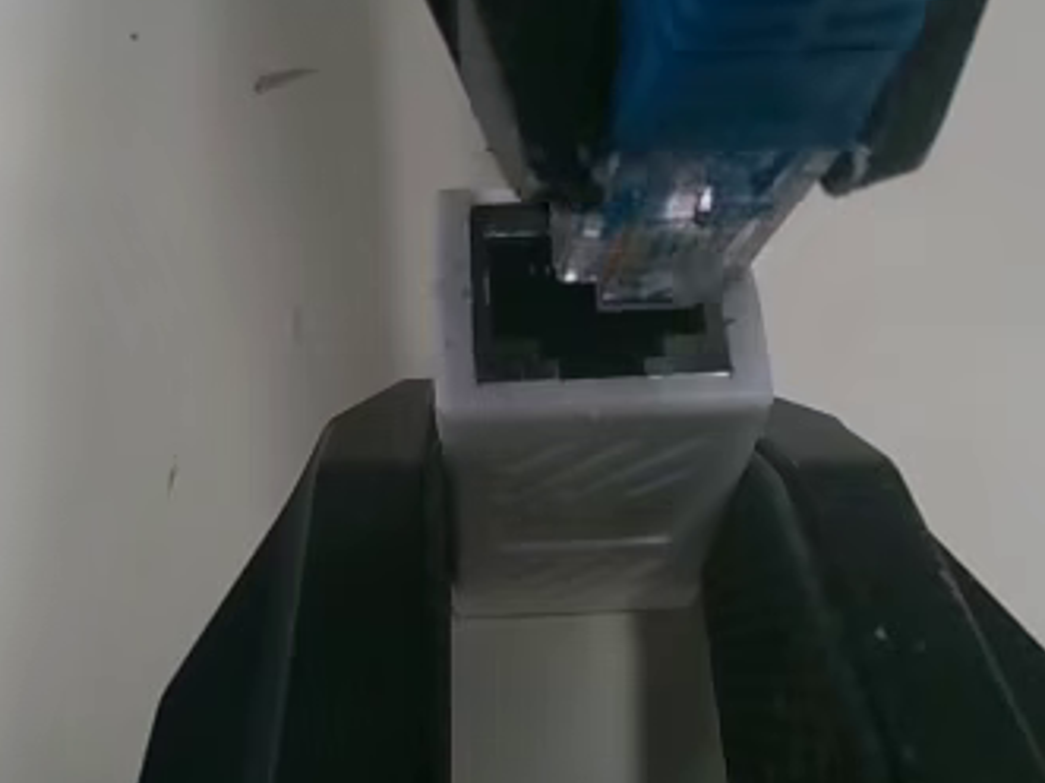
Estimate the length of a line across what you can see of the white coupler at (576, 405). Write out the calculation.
Physical span ~ 2.0 cm
Edge pixels: (437, 405), (768, 405)
Span in the image = 768 - 437 = 331 px
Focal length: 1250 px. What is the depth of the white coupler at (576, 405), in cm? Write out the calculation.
Distance = focal length * physical span / span in the image = 1250 * 2.0 / 331 = 7.6 cm
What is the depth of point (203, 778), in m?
0.062
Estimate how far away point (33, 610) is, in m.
0.102
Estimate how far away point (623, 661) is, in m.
0.096
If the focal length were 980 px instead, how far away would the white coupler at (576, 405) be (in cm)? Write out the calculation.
Distance = focal length * physical span / span in the image = 980 * 2.0 / 331 = 5.9 cm
